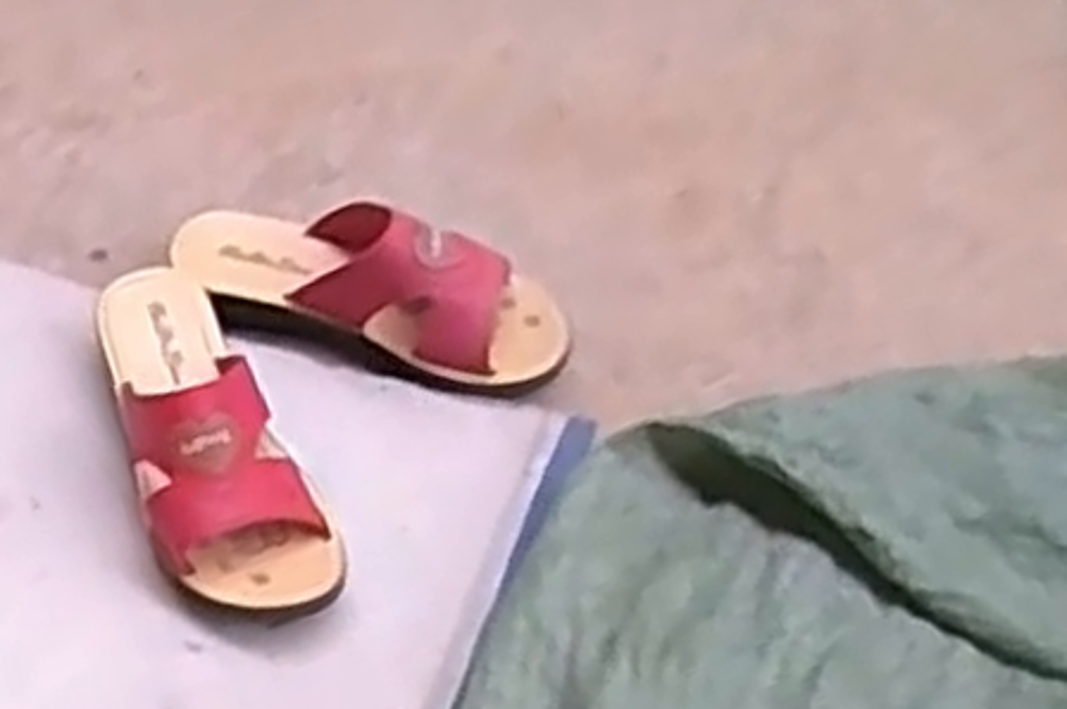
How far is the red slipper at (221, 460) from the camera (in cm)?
91.5
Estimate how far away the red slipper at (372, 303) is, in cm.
98.1
